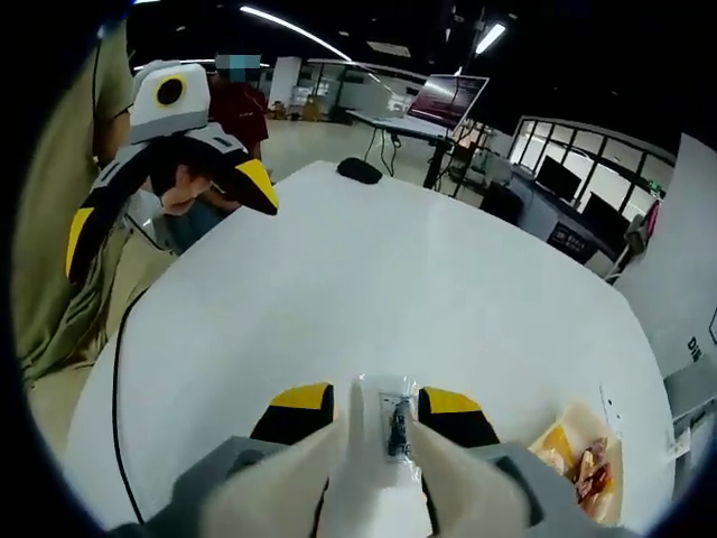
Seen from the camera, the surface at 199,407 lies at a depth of 11.0cm.
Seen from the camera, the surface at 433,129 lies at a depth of 59.1cm.
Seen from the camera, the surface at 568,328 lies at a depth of 27.0cm.
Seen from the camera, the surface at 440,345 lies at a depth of 20.0cm.
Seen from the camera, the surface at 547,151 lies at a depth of 345.3cm.
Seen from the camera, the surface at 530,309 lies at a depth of 27.7cm.
